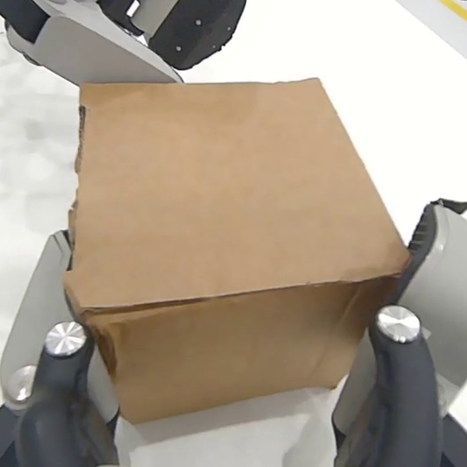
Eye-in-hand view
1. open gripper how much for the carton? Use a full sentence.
To grasp the carton, the gripper must open about 8.1 centimetres.
